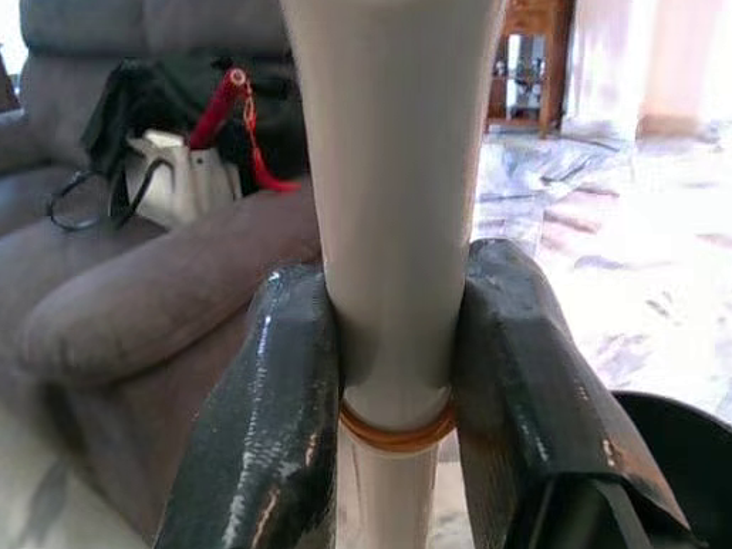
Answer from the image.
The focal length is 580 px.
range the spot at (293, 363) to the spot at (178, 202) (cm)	98.4
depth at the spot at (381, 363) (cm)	8.8
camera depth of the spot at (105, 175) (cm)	104.9
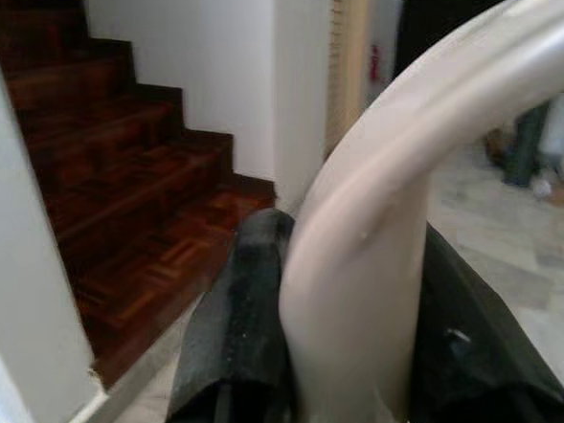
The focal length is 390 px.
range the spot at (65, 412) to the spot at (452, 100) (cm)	94.0
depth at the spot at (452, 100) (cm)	6.1
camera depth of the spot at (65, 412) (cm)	76.4
